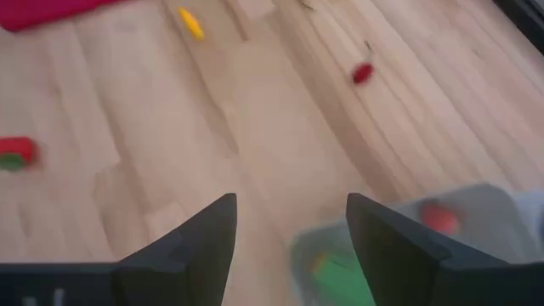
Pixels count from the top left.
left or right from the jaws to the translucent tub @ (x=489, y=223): right
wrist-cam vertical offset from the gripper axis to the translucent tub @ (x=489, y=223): 0.10 meters down
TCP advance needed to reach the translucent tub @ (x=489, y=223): 0.13 meters
